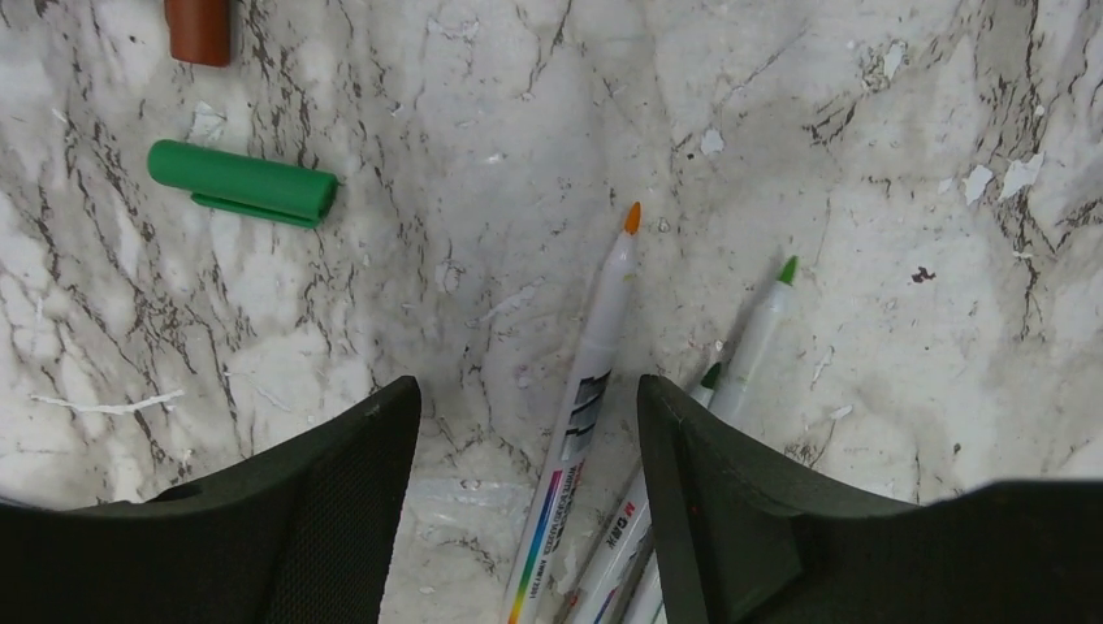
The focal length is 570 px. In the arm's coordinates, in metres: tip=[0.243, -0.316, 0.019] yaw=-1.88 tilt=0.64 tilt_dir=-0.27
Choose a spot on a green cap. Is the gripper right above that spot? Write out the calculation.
Green cap: at (254, 187)
Where the gripper would land: (530, 382)
Gap right in the image ≈ -0.064 m
Gap up in the image ≈ 0.052 m
Image right, in the arm's axes = (cos(yaw), sin(yaw)) = (cos(-1.88), sin(-1.88)) = (-0.304, -0.953)
Image up, in the arm's axes = (-sin(yaw), cos(yaw)) = (0.953, -0.304)
Move = gap right * image right + gap up * image up = -0.064 * (-0.304, -0.953) + 0.052 * (0.953, -0.304) = (0.069, 0.045) m
New position = tip + move = (0.243, -0.316) + (0.069, 0.045) = (0.312, -0.271) m
Distance to move = sqrt(0.069^2 + 0.045^2) = 0.082 m
Lined up (within 0.02 m)? 0.082 >= 0.02, so no
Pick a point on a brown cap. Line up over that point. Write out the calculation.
Brown cap: at (197, 33)
Where the gripper would land: (530, 382)
Gap right in the image ≈ -0.072 m
Gap up in the image ≈ 0.085 m
Image right, in the arm's axes = (cos(yaw), sin(yaw)) = (cos(-1.88), sin(-1.88)) = (-0.304, -0.953)
Image up, in the arm's axes = (-sin(yaw), cos(yaw)) = (0.953, -0.304)
Move = gap right * image right + gap up * image up = -0.072 * (-0.304, -0.953) + 0.085 * (0.953, -0.304) = (0.103, 0.043) m
New position = tip + move = (0.243, -0.316) + (0.103, 0.043) = (0.346, -0.273) m
Distance to move = sqrt(0.103^2 + 0.043^2) = 0.112 m
Lined up to begin with (within 0.02 m)? 0.112 >= 0.02, so no
